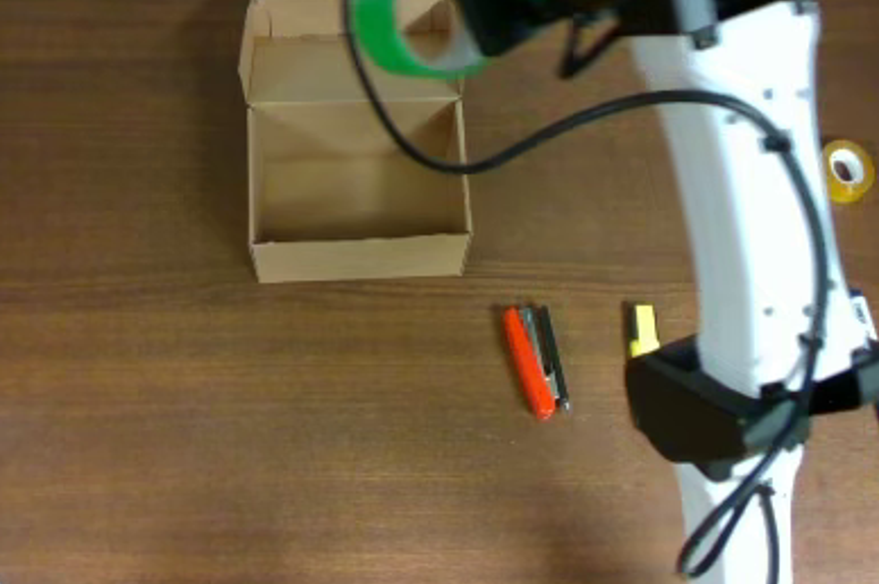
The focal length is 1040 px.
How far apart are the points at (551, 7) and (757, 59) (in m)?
0.151
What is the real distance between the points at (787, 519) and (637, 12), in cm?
32.6
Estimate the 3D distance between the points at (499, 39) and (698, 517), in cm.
31.2
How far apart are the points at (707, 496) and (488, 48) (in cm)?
28.8
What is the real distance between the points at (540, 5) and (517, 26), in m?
0.030
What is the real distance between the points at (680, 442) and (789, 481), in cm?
8.1
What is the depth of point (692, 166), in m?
0.493
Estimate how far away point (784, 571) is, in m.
0.631
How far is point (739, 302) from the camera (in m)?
0.491
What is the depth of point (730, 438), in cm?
50.1
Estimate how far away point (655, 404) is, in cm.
57.8
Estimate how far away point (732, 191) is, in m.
0.465
